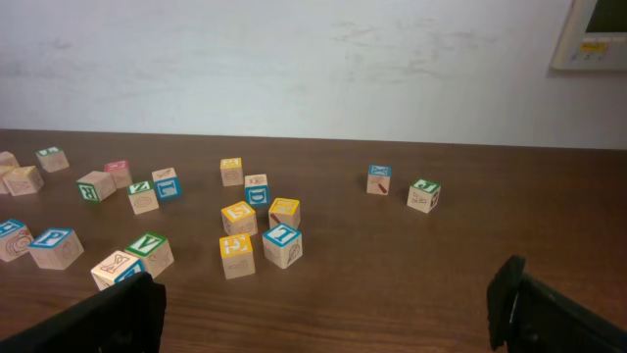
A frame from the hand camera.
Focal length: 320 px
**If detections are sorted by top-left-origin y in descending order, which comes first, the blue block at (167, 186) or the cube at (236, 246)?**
the cube

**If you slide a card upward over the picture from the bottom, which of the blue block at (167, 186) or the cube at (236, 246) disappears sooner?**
the cube

